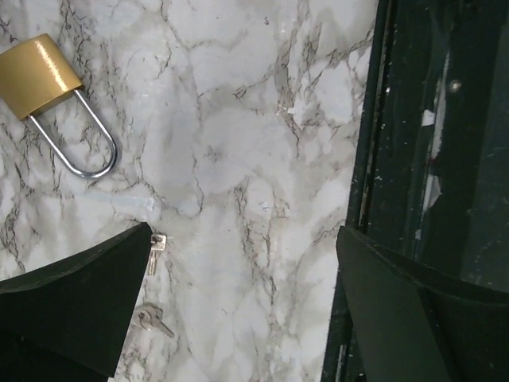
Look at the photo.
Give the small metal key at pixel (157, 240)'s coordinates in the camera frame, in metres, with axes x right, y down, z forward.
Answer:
(-0.091, 0.042, 0.285)
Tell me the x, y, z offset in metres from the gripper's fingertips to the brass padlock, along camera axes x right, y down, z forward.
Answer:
(-0.163, -0.109, 0.089)
